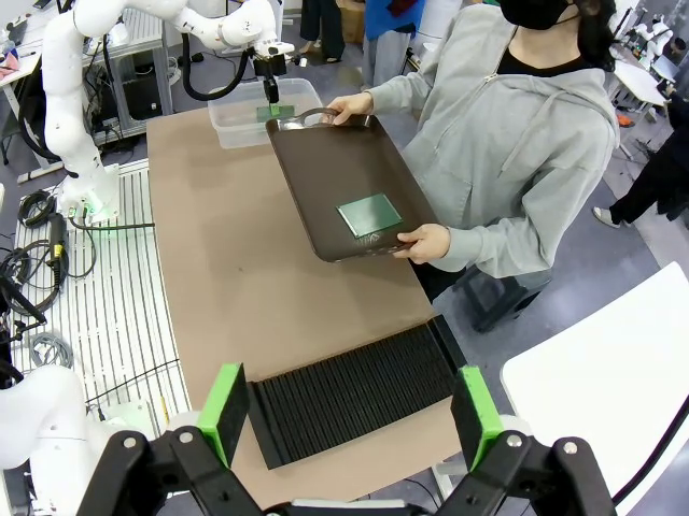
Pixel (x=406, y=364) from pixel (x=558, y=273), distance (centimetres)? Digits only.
186.8
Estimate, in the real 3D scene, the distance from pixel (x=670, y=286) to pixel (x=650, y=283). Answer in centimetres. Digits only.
14.6
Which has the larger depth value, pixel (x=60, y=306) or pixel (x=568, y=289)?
pixel (x=568, y=289)
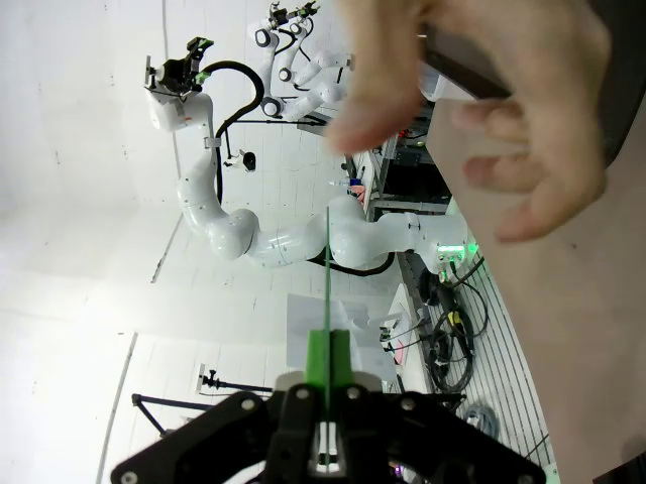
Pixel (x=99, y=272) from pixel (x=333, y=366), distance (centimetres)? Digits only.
357.9
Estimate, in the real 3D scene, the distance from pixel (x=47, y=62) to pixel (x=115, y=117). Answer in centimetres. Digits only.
97.6
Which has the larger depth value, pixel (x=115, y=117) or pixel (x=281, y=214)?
pixel (x=281, y=214)
